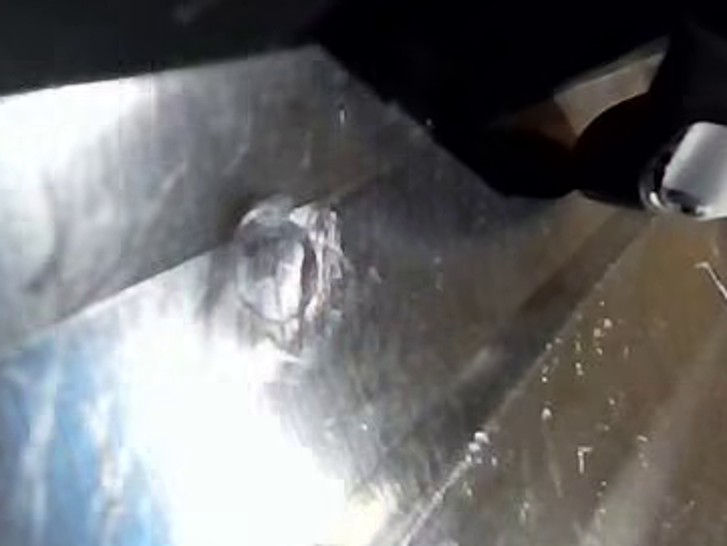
(1) Quick check: how far is pixel column 411, row 373 from pixel column 141, row 37?
(A) 5.0 centimeters
(B) 10.3 centimeters
Solution: A
(2) Quick check: how far is pixel column 45, row 329 from pixel column 210, row 69?
(A) 8.2 centimeters
(B) 18.0 centimeters
(C) 1.7 centimeters
(D) 3.7 centimeters
Solution: D
(3) Quick check: how far is pixel column 657, row 532 from pixel column 83, row 200?
(A) 19.0 centimeters
(B) 34.7 centimeters
(C) 10.4 centimeters
(D) 5.7 centimeters
Solution: C
(4) the depth at pixel column 657, row 532?
(A) 6.9 centimeters
(B) 10.5 centimeters
Solution: B
(5) I need to know if pixel column 411, row 373 is closer than 20 centimeters to the camera.
(A) Yes
(B) No
Solution: A
(6) does the camera sit more than 11 centimeters from pixel column 45, row 329
(A) No
(B) Yes
Solution: A
(7) Which sits closer to the camera, pixel column 631, row 359 or pixel column 141, row 37, in this frame?
(A) pixel column 631, row 359
(B) pixel column 141, row 37
Solution: B
